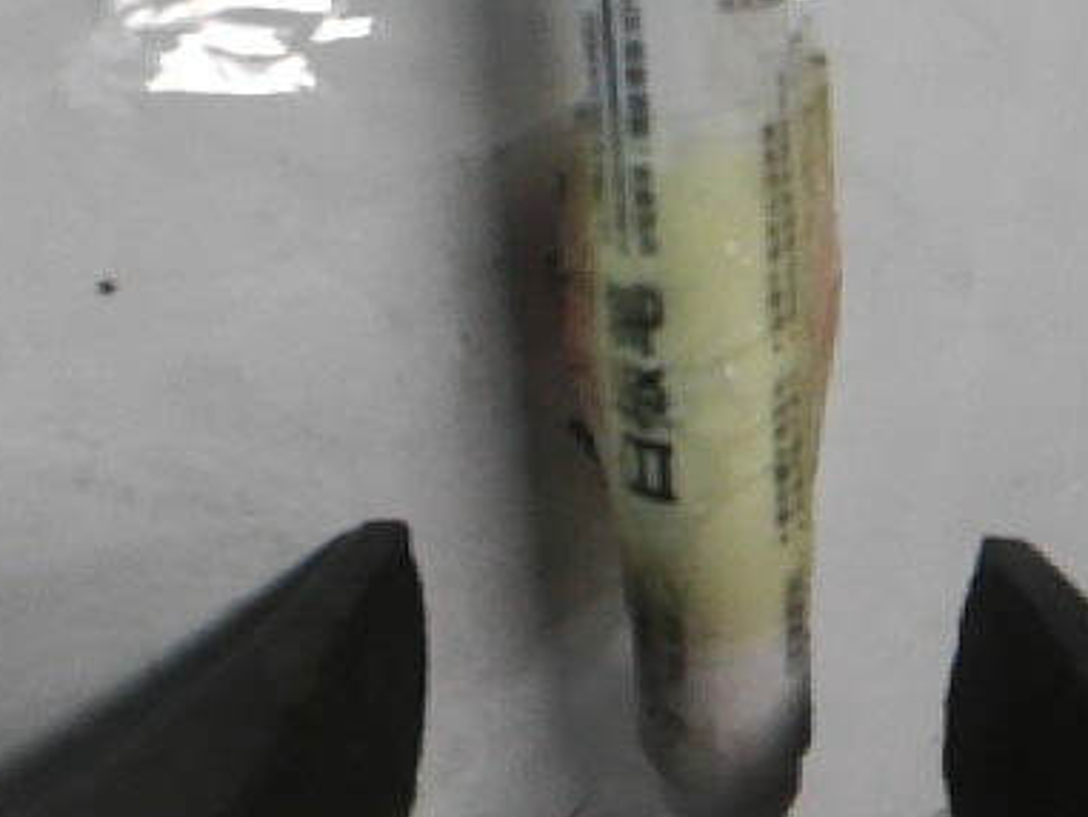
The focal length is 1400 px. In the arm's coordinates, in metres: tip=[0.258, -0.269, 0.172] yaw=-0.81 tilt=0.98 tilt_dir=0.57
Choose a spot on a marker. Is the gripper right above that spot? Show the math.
Marker: pixel (703, 321)
Spot straight below the gripper: (685, 635)
Offset right in the image ≈ -0.008 m
Offset up in the image ≈ 0.013 m
Image right, in the arm's axes = (cos(yaw), sin(yaw)) = (cos(-0.81), sin(-0.81)) = (0.689, -0.724)
Image up, in the arm's axes = (-sin(yaw), cos(yaw)) = (0.724, 0.689)
Move = offset right × image right + offset up × image up = -0.008 × (0.689, -0.724) + 0.013 × (0.724, 0.689) = (0.004, 0.015) m
Target = tip + move = (0.258, -0.269) + (0.004, 0.015) = (0.262, -0.254) m
Length of the move = √(0.004² + 0.015²) = 0.016 m
Lined up (within 0.02 m)? 0.016 < 0.02, so yes
